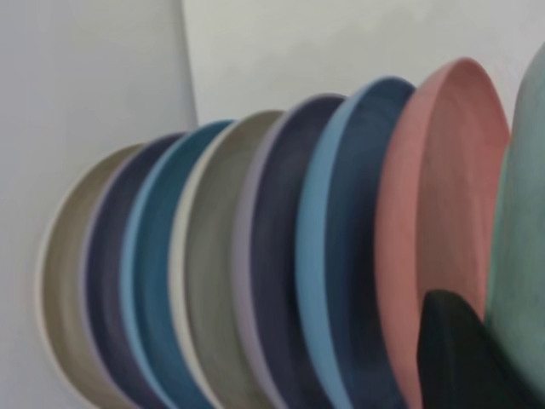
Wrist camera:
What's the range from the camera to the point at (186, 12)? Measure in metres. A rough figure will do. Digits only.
0.50

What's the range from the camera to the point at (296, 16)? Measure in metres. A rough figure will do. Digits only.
0.44

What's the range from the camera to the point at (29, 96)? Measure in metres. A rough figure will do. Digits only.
0.37

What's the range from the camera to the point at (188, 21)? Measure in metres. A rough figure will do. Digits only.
0.50

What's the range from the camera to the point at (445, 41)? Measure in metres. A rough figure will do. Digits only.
0.38

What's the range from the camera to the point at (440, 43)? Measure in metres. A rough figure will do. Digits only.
0.38

